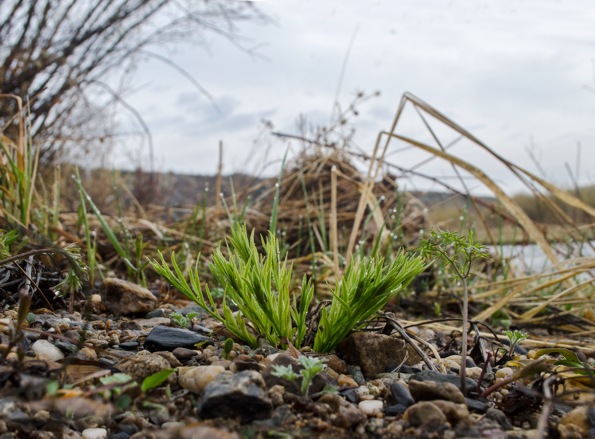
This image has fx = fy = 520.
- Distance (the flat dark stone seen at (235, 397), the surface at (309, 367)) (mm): 33
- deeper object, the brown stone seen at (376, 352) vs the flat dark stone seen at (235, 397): brown stone
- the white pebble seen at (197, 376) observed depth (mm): 229
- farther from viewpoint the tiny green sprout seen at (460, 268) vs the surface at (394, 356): surface at (394, 356)
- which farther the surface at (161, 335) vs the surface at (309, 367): surface at (161, 335)
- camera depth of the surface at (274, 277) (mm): 273
